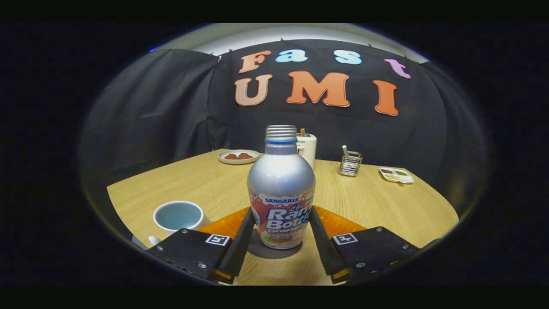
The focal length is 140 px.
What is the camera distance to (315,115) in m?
0.79

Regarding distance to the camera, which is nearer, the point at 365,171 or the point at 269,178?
the point at 269,178

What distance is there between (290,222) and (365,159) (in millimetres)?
806

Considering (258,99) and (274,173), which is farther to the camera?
(258,99)

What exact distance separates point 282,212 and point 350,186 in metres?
0.42

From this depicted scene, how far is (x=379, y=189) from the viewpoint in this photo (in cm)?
39.6

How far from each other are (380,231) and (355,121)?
0.80m

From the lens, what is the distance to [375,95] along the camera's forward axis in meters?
0.60

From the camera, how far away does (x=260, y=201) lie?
0.12m

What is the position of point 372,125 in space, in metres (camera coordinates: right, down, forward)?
(0.557, -0.217, 0.662)

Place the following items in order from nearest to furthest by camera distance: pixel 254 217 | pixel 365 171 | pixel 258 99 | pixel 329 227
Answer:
pixel 329 227 < pixel 254 217 < pixel 365 171 < pixel 258 99

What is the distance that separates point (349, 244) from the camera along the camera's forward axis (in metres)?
0.06

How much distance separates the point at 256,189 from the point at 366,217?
0.31 meters

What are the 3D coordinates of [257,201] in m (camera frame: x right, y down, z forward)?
(-0.019, 0.047, 0.120)

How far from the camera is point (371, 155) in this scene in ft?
2.32

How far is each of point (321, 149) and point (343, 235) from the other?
2.593ft

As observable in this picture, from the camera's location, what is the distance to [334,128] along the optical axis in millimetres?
763

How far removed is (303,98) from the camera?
79.1 centimetres

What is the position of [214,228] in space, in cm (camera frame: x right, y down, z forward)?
(-5.5, 7.1, 9.4)

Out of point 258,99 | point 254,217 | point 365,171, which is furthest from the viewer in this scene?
point 258,99

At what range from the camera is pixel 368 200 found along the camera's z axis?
1.094 ft

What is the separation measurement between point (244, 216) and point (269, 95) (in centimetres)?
92.3

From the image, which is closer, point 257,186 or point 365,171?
point 257,186
